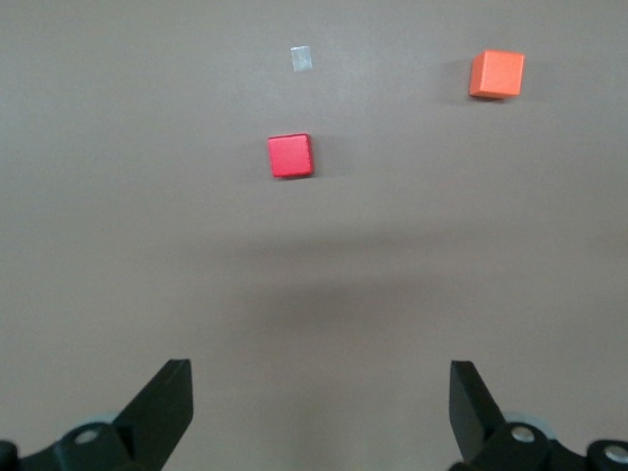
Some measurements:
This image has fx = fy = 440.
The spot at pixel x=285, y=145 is 4 cm above the work surface.
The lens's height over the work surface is 59 cm.
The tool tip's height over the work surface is 43 cm.
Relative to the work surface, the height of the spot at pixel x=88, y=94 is 0 cm.
